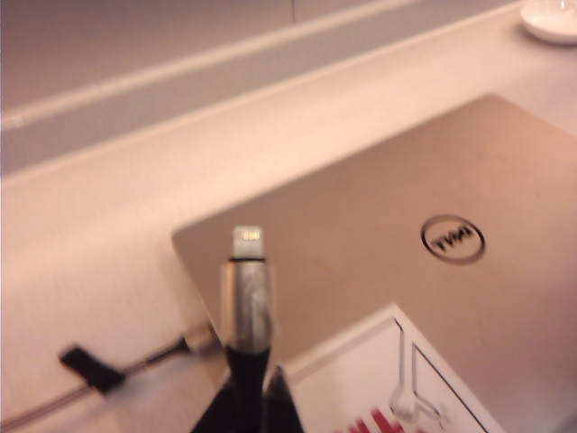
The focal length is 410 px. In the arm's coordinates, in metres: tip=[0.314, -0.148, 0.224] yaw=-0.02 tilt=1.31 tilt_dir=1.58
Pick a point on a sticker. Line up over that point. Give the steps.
Sticker: pixel (377, 379)
Spot straight below the gripper: (256, 381)
Gap right in the image ≈ 0.042 m
Gap up in the image ≈ 0.054 m
Image right, in the arm's axes = (cos(yaw), sin(yaw)) = (cos(-0.02), sin(-0.02)) = (1.000, -0.020)
Image up, in the arm's axes = (-sin(yaw), cos(yaw)) = (0.020, 1.000)
Move = gap right × image right + gap up × image up = 0.042 × (1.000, -0.020) + 0.054 × (0.020, 1.000) = (0.043, 0.053) m
Goal = tip + move = (0.314, -0.148) + (0.043, 0.053) = (0.357, -0.095) m
Length of the move = √(0.043² + 0.053²) = 0.068 m
Lined up before the move (within 0.02 m)? 0.068 ≥ 0.02, so no
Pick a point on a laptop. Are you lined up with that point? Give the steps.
Laptop: pixel (447, 221)
Spot straight below the gripper: (256, 381)
Gap right in the image ≈ 0.104 m
Gap up in the image ≈ 0.162 m
Image right, in the arm's axes = (cos(yaw), sin(yaw)) = (cos(-0.02), sin(-0.02)) = (1.000, -0.020)
Image up, in the arm's axes = (-sin(yaw), cos(yaw)) = (0.020, 1.000)
Move = gap right × image right + gap up × image up = 0.104 × (1.000, -0.020) + 0.162 × (0.020, 1.000) = (0.107, 0.160) m
Goal = tip + move = (0.314, -0.148) + (0.107, 0.160) = (0.421, 0.012) m
Length of the move = √(0.107² + 0.160²) = 0.192 m
Lined up (within 0.02 m)? 0.192 ≥ 0.02, so no
